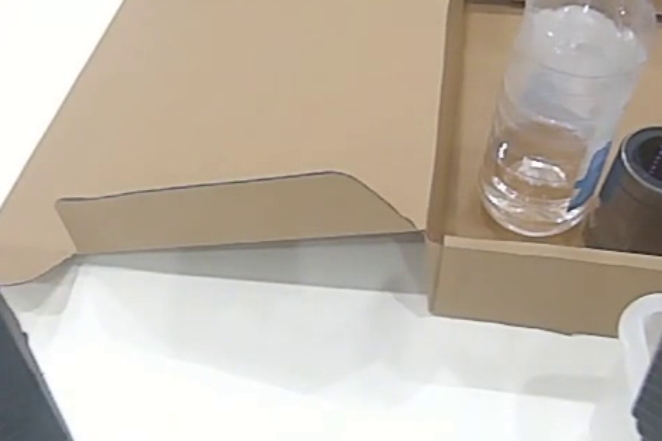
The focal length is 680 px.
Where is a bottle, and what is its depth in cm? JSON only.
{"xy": [588, 26], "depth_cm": 29.2}
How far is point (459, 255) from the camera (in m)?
0.325
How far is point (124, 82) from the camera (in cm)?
47.8
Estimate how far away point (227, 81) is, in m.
0.447
